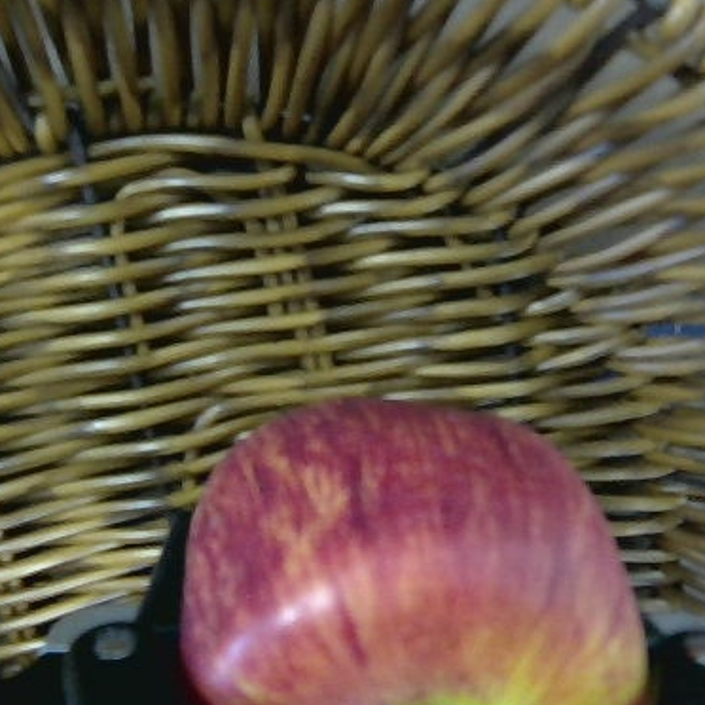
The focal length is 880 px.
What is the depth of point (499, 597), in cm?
9.7
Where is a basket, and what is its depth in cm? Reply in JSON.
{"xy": [93, 150], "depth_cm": 14.6}
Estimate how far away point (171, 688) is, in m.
0.099
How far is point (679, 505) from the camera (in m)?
0.165
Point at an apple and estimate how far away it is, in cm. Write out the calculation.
Position in the image: (404, 567)
Endpoints: (186, 563), (620, 563)
Span in the image = 620 - 186 = 434 px
Real span ≈ 5.2 cm
Distance from the camera = focal length * real span / span in the image = 880 * 5.2 / 434 = 10.5 cm
